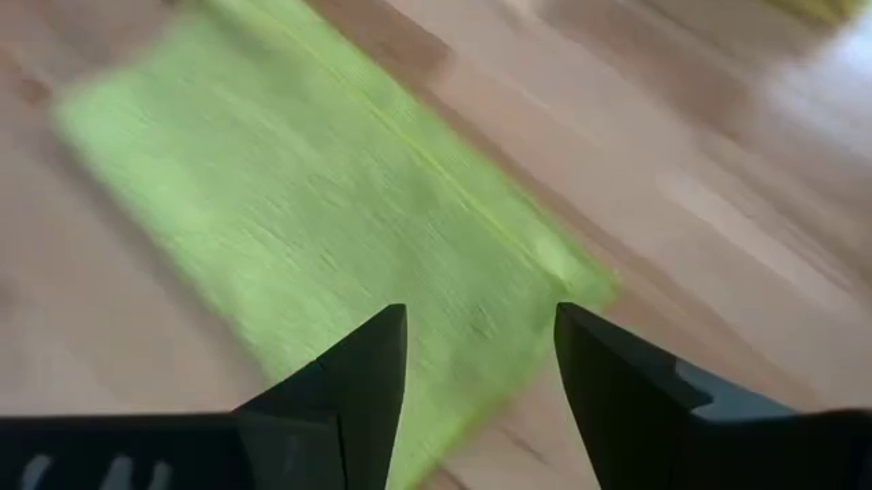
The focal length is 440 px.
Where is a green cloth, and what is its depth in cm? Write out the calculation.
Pixel: (322, 206)
Edges: (226, 316), (422, 108)
Size in the image = sqrt((422 - 226)**2 + (316 - 108)**2) = 286 px
True size ~ 15.7 cm
Distance = focal length * true size / size in the image = 440 * 15.7 / 286 = 24.2 cm
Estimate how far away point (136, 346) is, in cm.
23.7
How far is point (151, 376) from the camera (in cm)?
23.3
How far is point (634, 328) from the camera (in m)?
0.218
